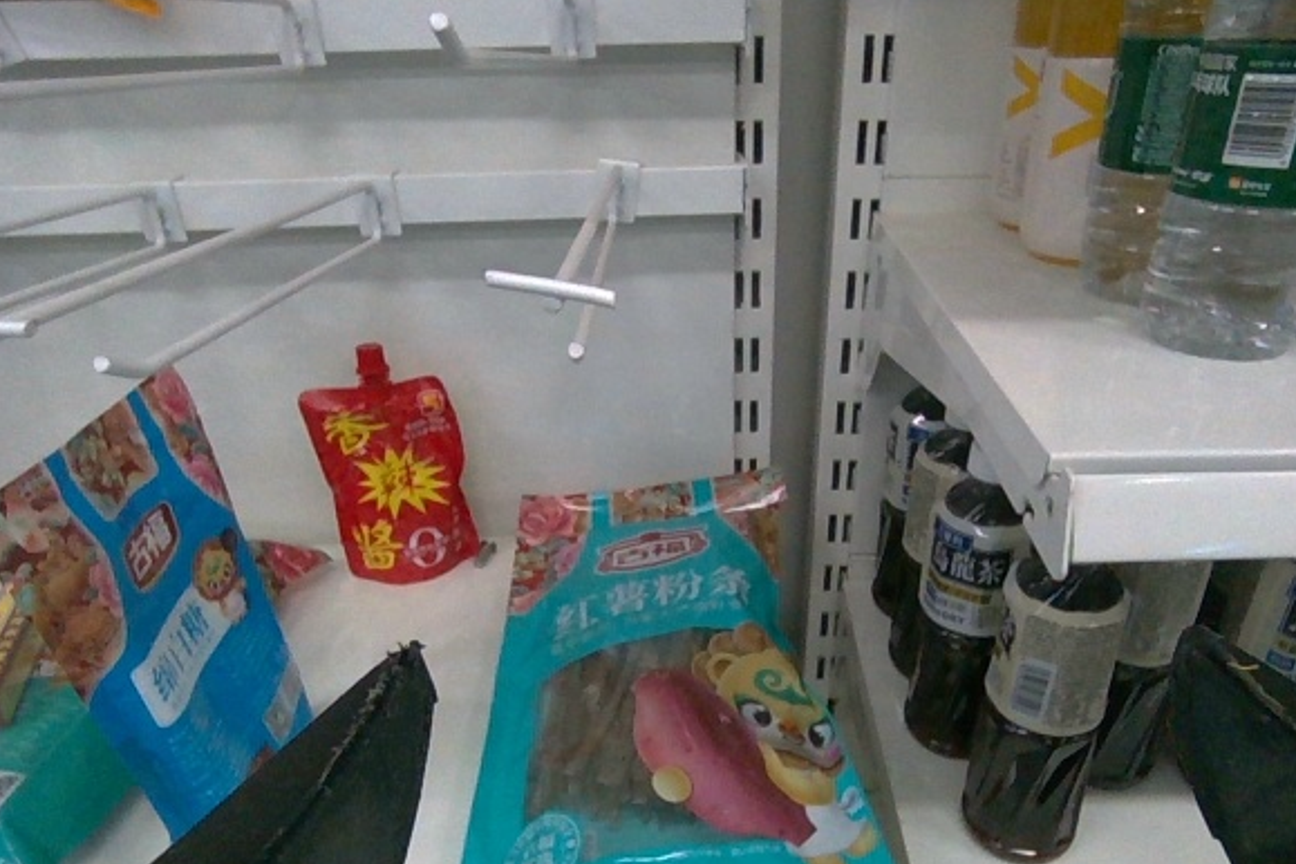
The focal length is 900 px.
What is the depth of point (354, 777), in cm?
7.9
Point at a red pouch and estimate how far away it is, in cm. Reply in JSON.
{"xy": [388, 442], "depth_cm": 60.6}
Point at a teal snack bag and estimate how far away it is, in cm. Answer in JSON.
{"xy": [115, 540], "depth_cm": 36.5}
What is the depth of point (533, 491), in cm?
68.6
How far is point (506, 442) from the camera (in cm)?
66.5
